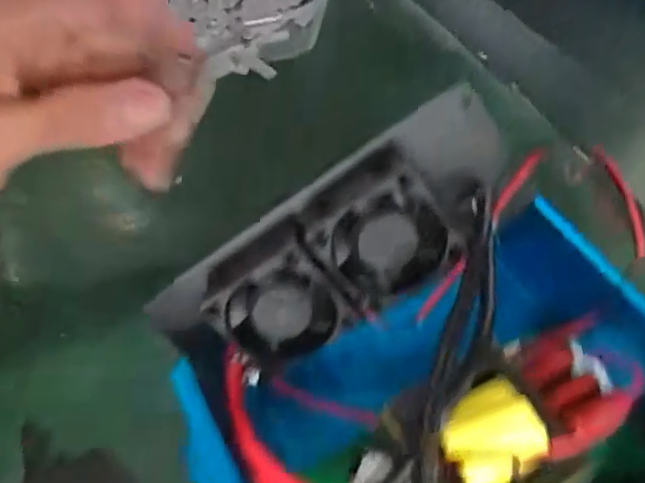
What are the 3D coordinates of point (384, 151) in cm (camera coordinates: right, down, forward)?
(2.0, -2.9, 18.0)

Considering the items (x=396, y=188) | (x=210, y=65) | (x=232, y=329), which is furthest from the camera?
(x=210, y=65)

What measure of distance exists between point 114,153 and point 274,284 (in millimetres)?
80

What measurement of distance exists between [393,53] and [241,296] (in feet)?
0.819

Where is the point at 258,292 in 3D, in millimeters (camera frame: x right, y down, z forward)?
(-21, 17, 182)

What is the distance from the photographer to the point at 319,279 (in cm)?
18.0

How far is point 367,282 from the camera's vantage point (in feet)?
0.607

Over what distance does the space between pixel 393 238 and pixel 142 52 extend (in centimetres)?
10.9

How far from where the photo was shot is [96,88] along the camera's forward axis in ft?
0.635

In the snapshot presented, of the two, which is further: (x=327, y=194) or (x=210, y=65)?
(x=210, y=65)

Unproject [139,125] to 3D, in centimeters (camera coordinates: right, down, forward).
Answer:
(-6.4, -4.1, 19.9)

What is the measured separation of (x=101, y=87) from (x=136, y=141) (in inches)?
0.83

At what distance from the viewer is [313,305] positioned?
0.186 m

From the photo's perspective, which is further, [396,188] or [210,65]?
[210,65]

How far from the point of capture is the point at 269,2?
35.7cm

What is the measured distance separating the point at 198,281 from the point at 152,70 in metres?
0.076

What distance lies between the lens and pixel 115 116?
0.648 feet

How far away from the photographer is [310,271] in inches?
7.00

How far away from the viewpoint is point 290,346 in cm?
19.4

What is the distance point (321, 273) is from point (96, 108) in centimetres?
9.7

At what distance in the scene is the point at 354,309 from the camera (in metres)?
0.189

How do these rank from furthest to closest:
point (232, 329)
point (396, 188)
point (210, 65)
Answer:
point (210, 65)
point (232, 329)
point (396, 188)
